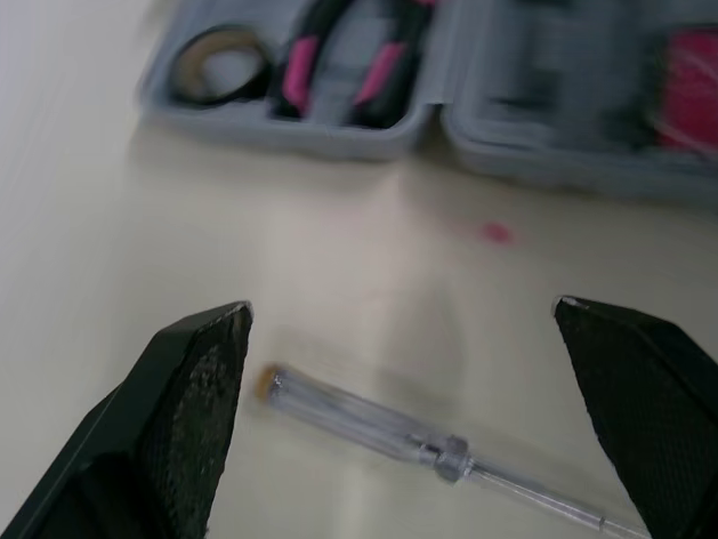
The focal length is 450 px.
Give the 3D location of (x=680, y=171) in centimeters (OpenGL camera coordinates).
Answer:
(9.7, 2.9, -13.3)

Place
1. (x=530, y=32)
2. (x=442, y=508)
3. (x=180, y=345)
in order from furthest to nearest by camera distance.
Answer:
(x=530, y=32) → (x=442, y=508) → (x=180, y=345)

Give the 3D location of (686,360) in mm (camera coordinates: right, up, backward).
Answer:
(48, -13, -65)

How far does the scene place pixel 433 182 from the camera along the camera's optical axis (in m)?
0.155

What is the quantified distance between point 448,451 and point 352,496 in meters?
0.031

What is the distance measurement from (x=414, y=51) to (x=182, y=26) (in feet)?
0.346

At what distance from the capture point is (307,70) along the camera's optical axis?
0.553ft

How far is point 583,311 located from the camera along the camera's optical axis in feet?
0.290

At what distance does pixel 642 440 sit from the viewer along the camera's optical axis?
70mm

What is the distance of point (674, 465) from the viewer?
0.207 feet

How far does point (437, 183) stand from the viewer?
15.5 centimetres

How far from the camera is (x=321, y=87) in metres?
0.168

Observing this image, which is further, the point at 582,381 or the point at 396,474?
the point at 396,474

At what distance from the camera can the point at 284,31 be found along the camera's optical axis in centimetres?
18.5

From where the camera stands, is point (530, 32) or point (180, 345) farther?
point (530, 32)

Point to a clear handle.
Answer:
(385, 429)

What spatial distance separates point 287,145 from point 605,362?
0.133 m
